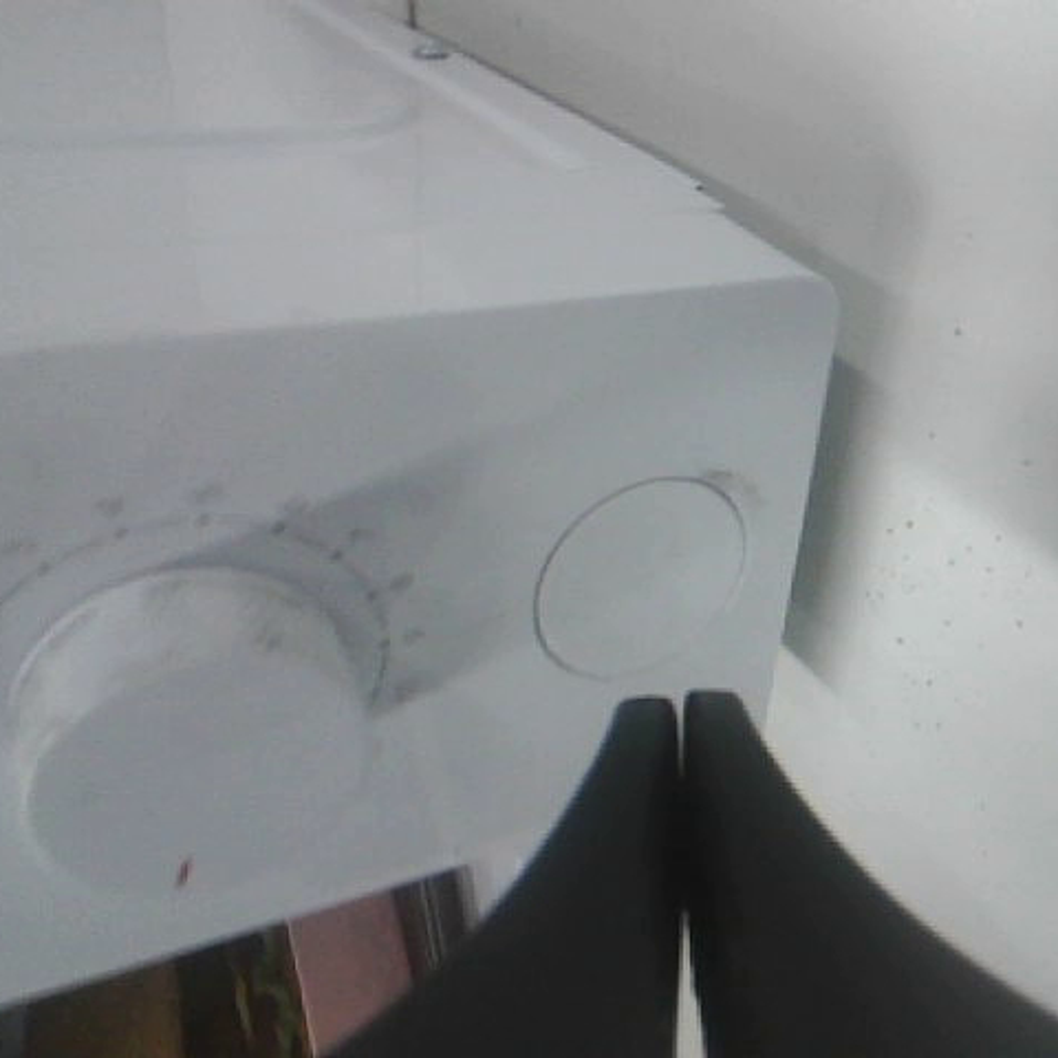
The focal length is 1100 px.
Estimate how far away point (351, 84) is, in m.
0.22
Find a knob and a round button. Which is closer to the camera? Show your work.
Knob: pixel (181, 715), depth ≈ 11.7 cm
Round button: pixel (644, 578), depth ≈ 16.1 cm
Compare the depths: 11.7 < 16.1
Closer to the camera: knob
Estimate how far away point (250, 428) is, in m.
0.12
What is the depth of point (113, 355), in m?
0.11
